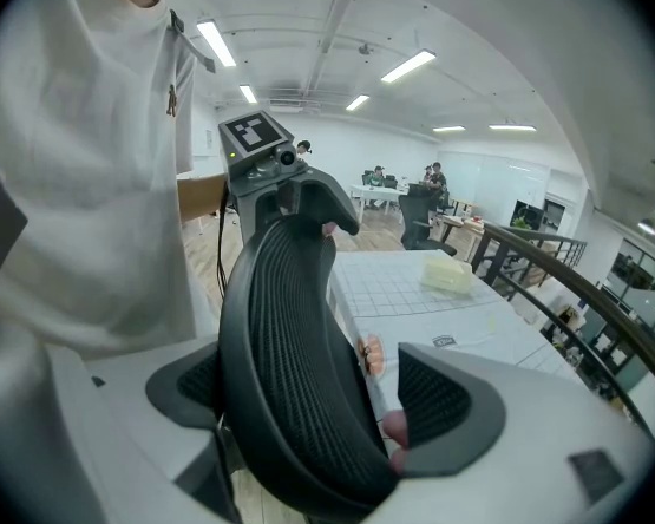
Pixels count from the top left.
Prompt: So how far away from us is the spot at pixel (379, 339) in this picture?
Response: 50.2 cm

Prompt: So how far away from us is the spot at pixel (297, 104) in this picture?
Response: 397.0 cm

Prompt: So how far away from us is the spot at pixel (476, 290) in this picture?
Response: 73.6 cm

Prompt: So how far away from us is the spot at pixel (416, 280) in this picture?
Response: 78.0 cm

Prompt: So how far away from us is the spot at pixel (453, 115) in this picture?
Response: 403.9 cm

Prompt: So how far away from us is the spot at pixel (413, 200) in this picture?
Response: 197.3 cm

